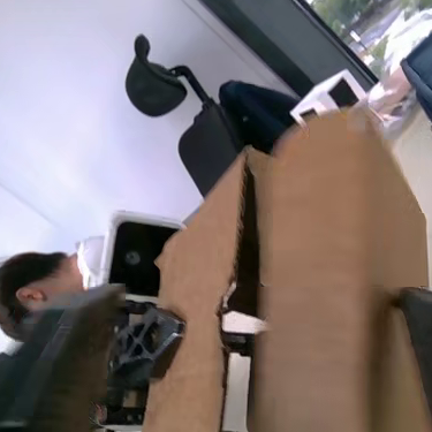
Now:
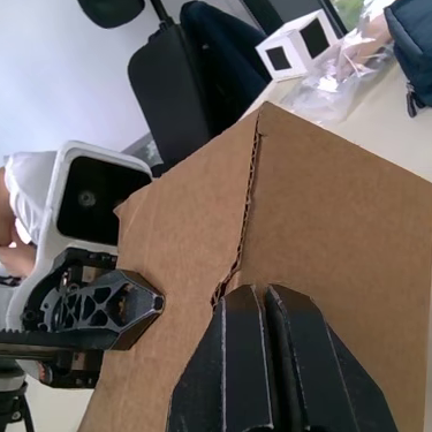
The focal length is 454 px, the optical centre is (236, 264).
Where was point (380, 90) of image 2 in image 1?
[409, 135]
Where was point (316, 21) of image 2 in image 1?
[342, 81]
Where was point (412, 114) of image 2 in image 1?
out of view
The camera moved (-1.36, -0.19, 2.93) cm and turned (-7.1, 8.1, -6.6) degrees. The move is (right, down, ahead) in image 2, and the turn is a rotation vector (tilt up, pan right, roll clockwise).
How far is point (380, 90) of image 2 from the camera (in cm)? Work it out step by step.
Match in image 1: (409, 135)
Lens distortion: small
Corrected for the turn = (409, 135) rotated by (7.1, -8.1, 6.6) degrees = (361, 97)
Shift in x = 361 - 380 = -19 px
Pixels from centre = 361 - 236 = 125 px
Depth = (focal length * move right - pixels from centre * move ahead) / shift = (454 * (-1.36) - 125 * 2.93) / (-19) = (-617.44 - 366.25) / (-19) = -983.69 / (-19) = 51.8 cm
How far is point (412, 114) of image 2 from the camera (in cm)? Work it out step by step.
Match in image 1: out of view, so can't triangulate
Depth by eye ≈ 43.8 cm
